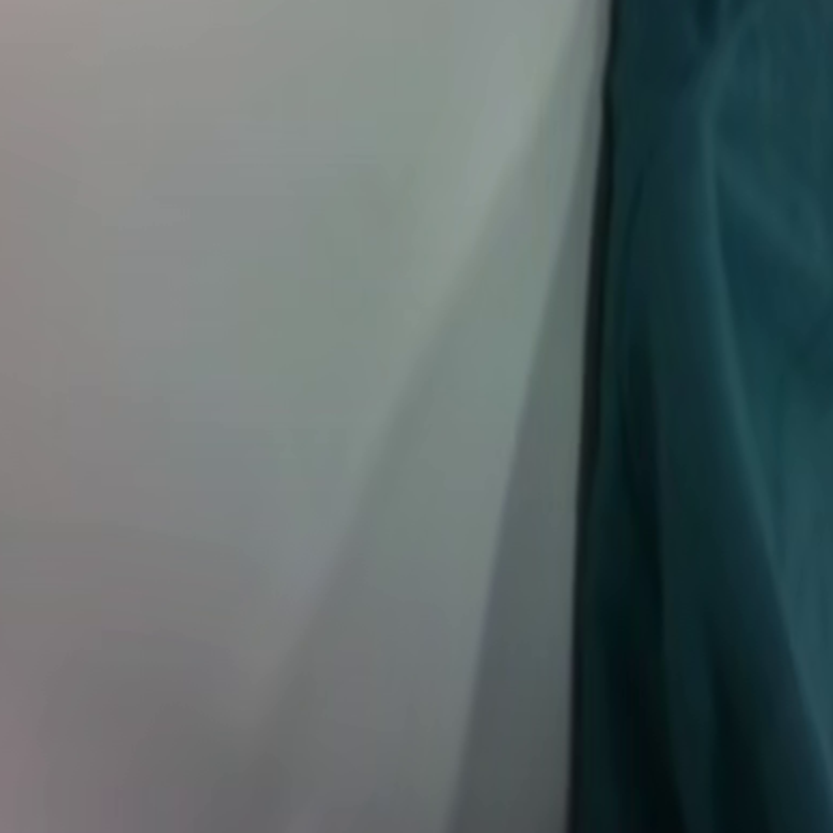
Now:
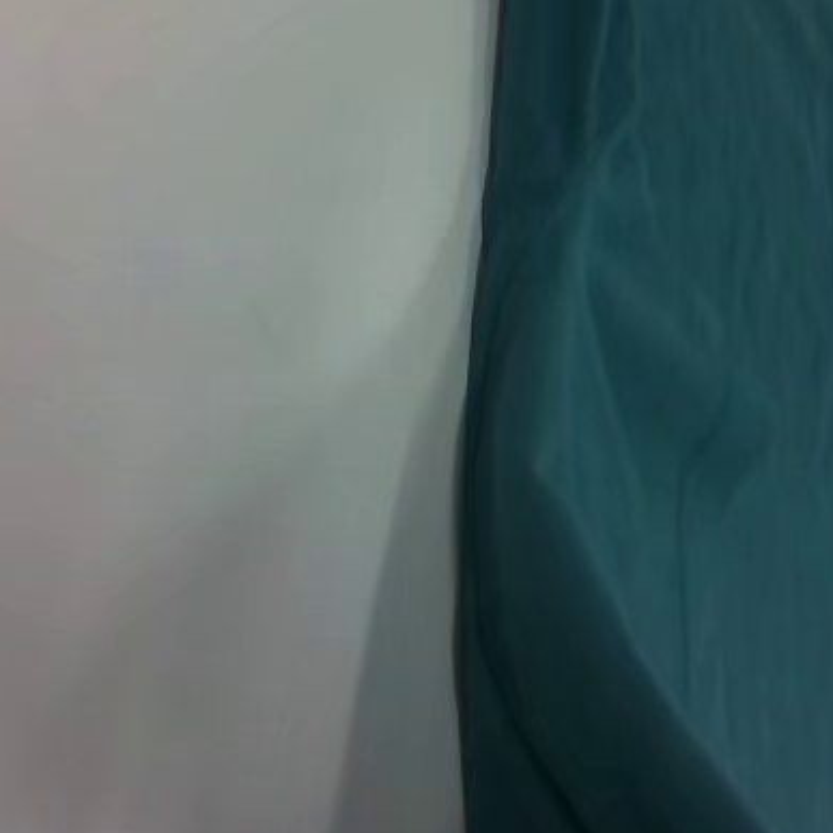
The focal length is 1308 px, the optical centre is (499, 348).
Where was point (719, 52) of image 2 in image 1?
out of view
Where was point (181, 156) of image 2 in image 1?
[317, 2]
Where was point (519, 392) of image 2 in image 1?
[637, 271]
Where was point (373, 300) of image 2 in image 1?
[495, 168]
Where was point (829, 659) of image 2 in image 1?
out of view
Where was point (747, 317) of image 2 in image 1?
out of view
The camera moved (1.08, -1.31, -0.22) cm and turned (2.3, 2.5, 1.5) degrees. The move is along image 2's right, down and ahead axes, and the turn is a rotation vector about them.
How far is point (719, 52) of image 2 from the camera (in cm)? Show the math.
Same point in image 1: out of view, so can't triangulate
Estimated depth ≈ 41.0 cm
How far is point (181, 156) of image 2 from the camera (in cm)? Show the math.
Same point in image 1: (317, 2)
Lens distortion: small
With the camera's turn undone = (317, 2) rotated by (-2.3, -2.5, -1.5) degrees = (252, 61)
Parallax in y = 61 - 156 = -95 px
Pixels from centre = 61 - 348 = -287 px
Depth = (focal length × move down - pixels from centre × move ahead) / parallax = (1308 × (-1.31) - (-287) × (-0.22)) / (-95) = (-1713.48 - 63.14) / (-95) = -1776.62 / (-95) = 18.7 cm
